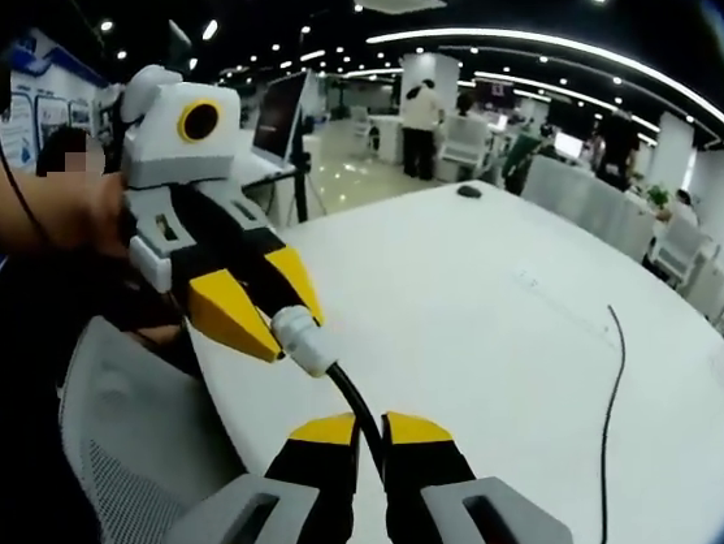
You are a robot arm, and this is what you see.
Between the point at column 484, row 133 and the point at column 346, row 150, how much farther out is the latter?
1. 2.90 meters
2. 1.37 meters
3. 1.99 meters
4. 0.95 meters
3
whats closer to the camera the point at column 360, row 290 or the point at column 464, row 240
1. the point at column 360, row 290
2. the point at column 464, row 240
1
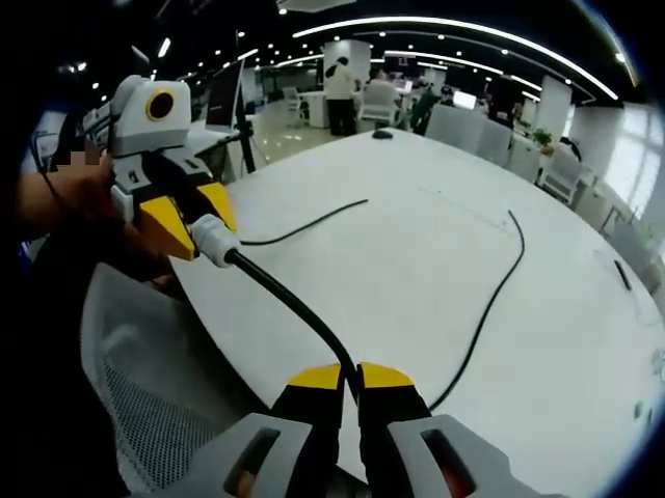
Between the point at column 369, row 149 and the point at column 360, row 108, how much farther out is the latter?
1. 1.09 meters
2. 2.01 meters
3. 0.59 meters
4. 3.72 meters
2
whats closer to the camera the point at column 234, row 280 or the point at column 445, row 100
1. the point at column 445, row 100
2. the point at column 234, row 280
2
